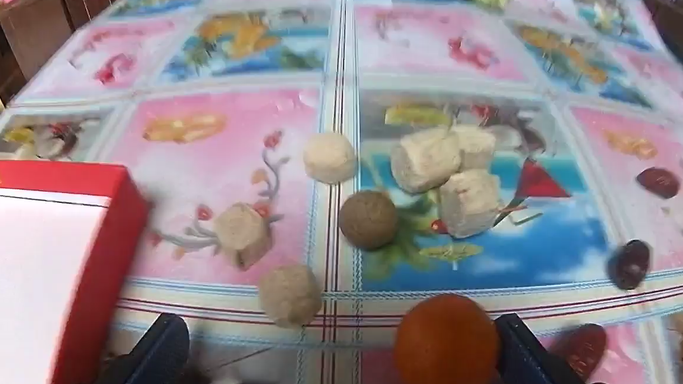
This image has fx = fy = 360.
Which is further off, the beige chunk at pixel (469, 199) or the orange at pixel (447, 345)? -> The beige chunk
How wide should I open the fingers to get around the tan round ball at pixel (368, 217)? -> 22 mm
